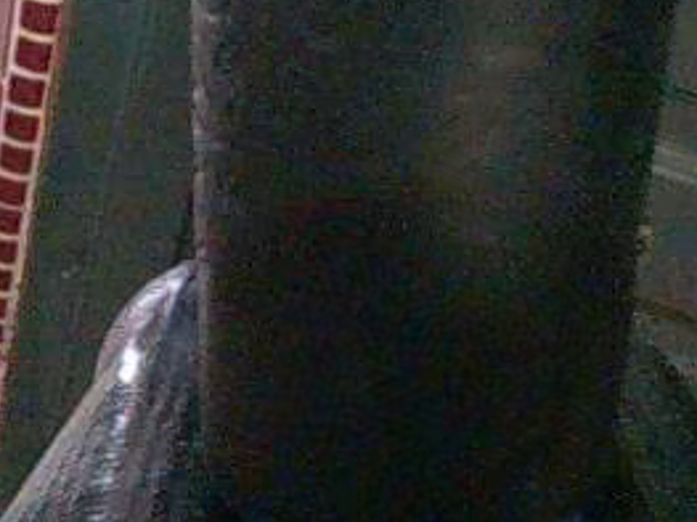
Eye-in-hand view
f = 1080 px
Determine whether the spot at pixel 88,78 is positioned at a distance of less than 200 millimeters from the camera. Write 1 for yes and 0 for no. 0
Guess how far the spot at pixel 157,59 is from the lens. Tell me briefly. 448 millimeters, roughly.
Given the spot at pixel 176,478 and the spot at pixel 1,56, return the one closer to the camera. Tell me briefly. Should be the spot at pixel 176,478.
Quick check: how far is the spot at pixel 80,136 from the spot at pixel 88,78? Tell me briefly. I'd say 31 millimeters.
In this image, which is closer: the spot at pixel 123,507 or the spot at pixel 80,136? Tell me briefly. Pretty sure it's the spot at pixel 123,507.
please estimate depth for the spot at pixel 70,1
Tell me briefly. About 430 millimeters from the camera.
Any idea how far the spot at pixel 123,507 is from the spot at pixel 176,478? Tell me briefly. Approximately 4 millimeters.
